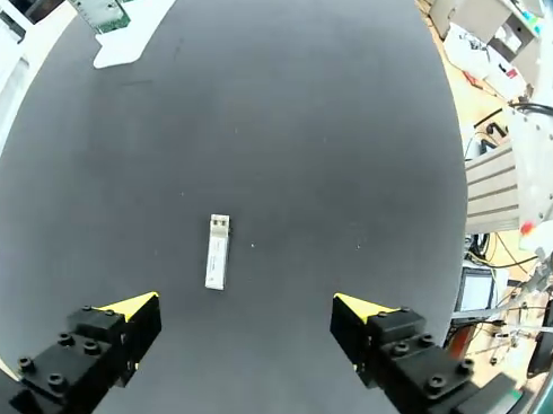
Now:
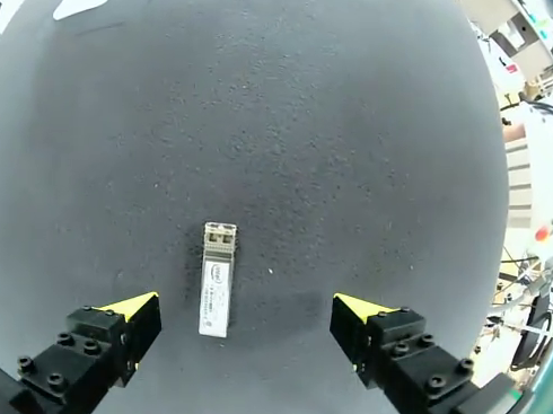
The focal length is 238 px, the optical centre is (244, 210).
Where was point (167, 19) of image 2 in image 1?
[185, 81]
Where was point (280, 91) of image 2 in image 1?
[258, 133]
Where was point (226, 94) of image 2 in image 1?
[224, 136]
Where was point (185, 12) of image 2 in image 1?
[197, 75]
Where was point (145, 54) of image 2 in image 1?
[171, 107]
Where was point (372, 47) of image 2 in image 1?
[326, 91]
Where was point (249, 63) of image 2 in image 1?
[239, 115]
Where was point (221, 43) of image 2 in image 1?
[221, 100]
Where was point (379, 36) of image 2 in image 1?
[334, 80]
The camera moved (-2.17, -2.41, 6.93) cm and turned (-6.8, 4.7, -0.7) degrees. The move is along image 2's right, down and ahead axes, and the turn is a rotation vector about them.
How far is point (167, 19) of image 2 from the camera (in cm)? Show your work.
Same point in image 1: (185, 81)
Lens distortion: too large to triangulate
Depth ≈ 11.7 cm
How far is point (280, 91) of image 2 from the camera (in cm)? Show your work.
Same point in image 1: (258, 133)
Lens distortion: too large to triangulate
Depth ≈ 11.1 cm
